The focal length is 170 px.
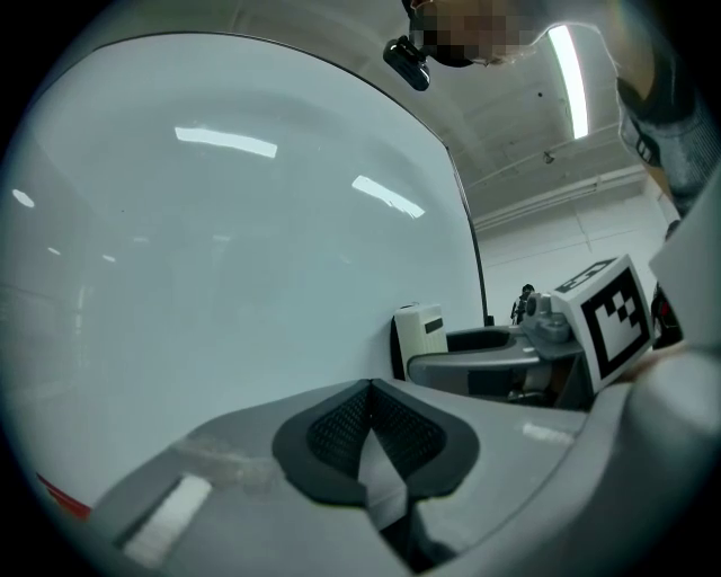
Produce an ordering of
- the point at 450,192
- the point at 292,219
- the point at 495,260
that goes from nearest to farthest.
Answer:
the point at 292,219
the point at 450,192
the point at 495,260

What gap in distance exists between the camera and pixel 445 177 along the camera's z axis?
0.373 m

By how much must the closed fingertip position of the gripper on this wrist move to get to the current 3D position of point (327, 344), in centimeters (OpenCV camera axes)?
(-3.7, -0.7, 2.7)

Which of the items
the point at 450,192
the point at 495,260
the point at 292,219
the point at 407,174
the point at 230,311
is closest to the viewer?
the point at 230,311

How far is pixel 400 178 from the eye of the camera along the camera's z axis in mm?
247

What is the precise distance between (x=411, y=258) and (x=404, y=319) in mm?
101

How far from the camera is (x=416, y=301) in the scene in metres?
0.209

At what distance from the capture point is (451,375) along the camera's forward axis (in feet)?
0.364

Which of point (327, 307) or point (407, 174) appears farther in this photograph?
point (407, 174)

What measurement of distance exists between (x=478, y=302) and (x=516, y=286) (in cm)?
324.3

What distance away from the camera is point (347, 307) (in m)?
0.155

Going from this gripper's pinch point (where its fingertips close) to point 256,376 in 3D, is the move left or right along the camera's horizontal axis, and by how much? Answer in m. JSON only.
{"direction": "left", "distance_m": 0.084}

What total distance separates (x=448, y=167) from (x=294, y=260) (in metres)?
0.553

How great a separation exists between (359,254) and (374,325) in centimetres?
7.4

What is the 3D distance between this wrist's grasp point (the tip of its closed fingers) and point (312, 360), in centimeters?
5.1

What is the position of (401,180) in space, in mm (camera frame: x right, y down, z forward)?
(65, -178, 246)

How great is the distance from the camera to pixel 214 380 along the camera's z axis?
8.6cm

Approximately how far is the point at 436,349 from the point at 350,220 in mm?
158

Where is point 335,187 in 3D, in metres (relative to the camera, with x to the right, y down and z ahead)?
(-0.030, -0.114, 0.171)

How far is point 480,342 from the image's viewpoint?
0.159m

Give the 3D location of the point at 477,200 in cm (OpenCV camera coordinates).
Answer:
(203.3, -159.0, 246.3)

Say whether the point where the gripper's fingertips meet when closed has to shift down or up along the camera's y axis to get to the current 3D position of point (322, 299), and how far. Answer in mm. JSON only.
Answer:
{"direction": "up", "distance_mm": 45}

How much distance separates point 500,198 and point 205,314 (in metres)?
3.596

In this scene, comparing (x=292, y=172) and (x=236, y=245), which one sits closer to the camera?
(x=236, y=245)

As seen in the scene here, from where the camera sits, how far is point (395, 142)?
0.889 feet

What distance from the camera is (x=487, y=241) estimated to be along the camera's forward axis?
2.855 m

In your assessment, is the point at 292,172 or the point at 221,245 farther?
the point at 292,172
